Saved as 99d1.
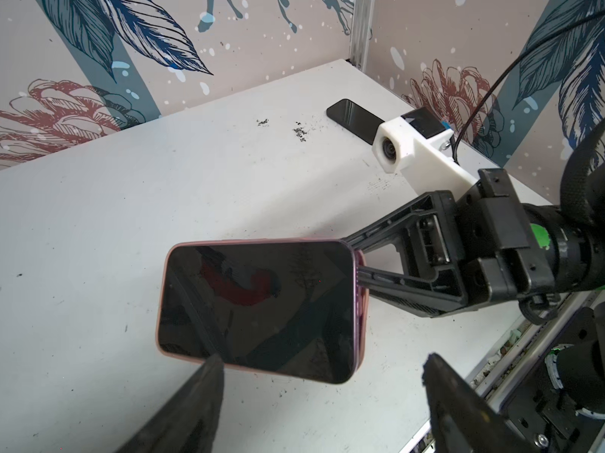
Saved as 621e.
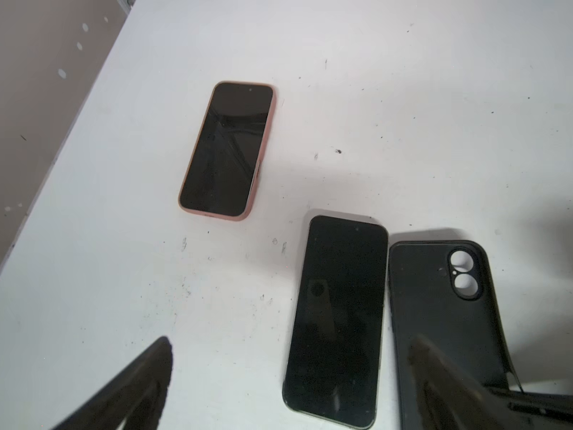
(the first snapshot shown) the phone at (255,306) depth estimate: 157 millimetres.
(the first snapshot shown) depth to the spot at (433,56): 564 millimetres.
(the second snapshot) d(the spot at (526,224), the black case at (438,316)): 114 millimetres.
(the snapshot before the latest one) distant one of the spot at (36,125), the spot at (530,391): The spot at (36,125).
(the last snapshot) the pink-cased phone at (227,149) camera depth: 255 millimetres.
